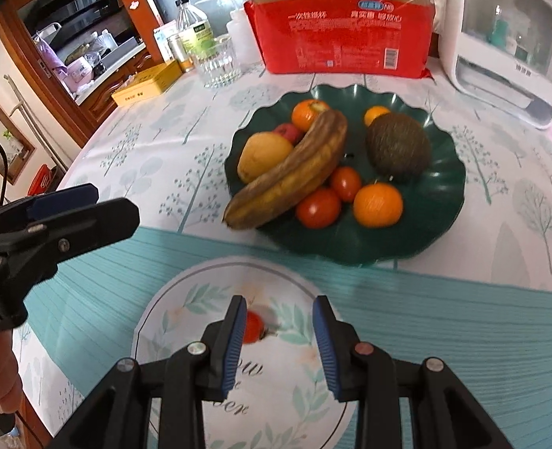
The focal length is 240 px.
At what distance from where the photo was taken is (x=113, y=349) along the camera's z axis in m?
0.186

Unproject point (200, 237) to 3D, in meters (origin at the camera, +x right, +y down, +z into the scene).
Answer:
(-0.074, 0.012, 0.229)

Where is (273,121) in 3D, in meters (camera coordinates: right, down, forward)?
(-0.003, -0.123, 0.269)

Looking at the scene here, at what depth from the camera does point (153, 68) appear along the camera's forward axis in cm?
46.5

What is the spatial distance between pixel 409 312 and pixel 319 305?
101mm

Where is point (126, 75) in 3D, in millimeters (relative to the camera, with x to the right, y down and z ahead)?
(-958, -976, 1114)

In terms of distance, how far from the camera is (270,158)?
19.4 centimetres

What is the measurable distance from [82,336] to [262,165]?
288 mm

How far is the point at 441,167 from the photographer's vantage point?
0.194 m

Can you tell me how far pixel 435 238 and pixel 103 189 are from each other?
17.29 inches

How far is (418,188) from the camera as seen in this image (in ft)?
0.651

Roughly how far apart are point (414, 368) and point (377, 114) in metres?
0.243

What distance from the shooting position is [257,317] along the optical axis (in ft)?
0.541

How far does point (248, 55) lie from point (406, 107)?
1.105ft

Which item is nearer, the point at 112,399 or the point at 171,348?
the point at 112,399

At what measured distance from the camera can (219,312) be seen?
0.616ft

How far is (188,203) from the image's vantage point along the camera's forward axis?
255 millimetres

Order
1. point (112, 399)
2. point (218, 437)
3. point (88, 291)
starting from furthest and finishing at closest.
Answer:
point (88, 291)
point (218, 437)
point (112, 399)

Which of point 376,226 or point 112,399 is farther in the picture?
point 376,226

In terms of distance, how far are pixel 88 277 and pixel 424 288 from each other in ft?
1.215

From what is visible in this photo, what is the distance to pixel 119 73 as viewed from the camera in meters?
1.056

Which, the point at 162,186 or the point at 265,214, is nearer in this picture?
the point at 265,214

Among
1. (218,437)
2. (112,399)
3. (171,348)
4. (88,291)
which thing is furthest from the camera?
(88,291)
